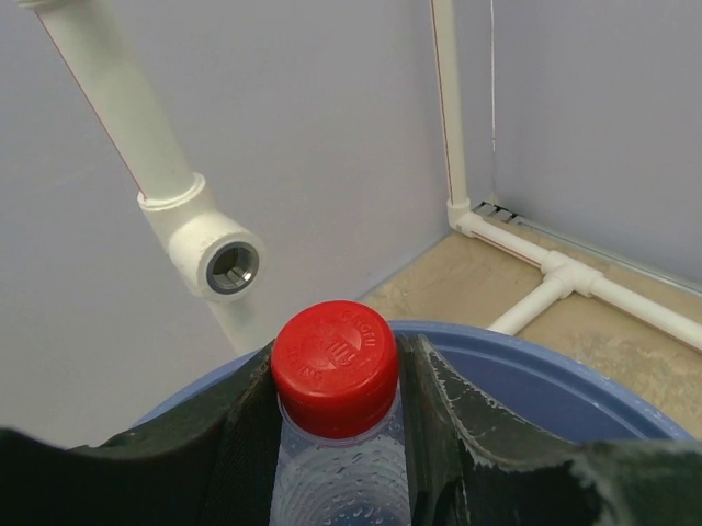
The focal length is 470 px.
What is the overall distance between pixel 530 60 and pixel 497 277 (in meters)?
0.284

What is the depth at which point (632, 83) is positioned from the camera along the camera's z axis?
0.514 metres

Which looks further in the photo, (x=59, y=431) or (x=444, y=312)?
(x=444, y=312)

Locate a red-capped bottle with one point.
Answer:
(338, 482)

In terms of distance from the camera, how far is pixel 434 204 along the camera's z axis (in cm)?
67.3

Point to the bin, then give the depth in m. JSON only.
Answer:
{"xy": [563, 378], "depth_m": 0.176}

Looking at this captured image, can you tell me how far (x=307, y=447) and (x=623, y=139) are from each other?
58.5 centimetres

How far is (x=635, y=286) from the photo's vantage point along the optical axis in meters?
0.553

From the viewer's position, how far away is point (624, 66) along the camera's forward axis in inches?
20.04

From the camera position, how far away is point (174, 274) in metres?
0.469

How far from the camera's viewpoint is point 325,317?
125mm

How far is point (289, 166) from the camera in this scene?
501mm

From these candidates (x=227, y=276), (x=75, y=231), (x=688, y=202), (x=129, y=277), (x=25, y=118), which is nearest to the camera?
(x=227, y=276)

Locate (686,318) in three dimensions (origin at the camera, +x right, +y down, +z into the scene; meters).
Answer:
(0.349, 0.058, 0.471)

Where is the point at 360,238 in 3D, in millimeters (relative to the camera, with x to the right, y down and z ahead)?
(13, -31, 605)

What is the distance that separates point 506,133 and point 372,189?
0.818 feet

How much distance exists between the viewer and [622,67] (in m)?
0.513

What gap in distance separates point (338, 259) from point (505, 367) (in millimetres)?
415
